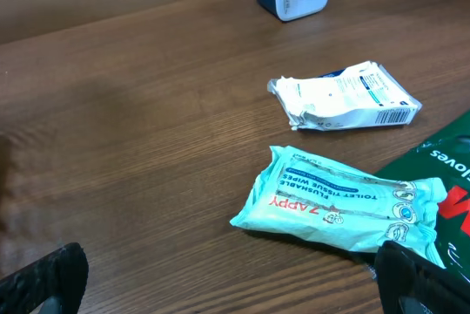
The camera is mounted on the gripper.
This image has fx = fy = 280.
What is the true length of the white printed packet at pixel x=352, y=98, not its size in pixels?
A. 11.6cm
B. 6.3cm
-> A
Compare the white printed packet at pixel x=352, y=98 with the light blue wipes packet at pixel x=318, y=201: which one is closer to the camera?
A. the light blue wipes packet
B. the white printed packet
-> A
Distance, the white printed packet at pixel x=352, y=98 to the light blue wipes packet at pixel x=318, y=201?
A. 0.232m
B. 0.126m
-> B
